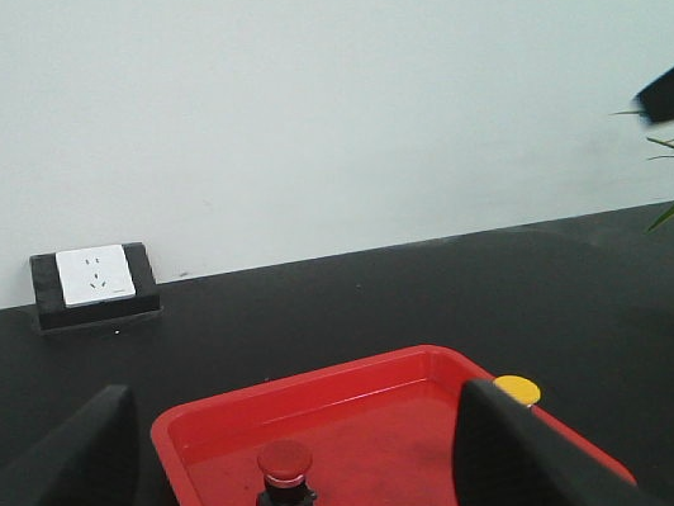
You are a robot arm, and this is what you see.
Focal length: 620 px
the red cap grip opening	0.037 m.
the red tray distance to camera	0.612 m.
